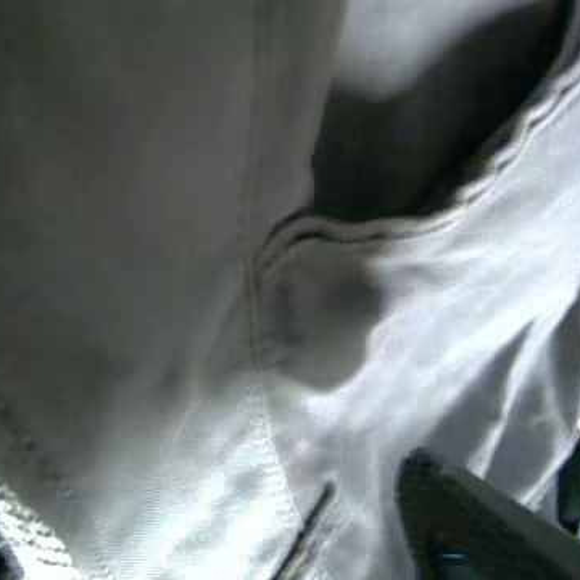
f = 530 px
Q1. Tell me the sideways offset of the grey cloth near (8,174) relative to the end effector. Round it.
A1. Close to 3 centimeters to the left.

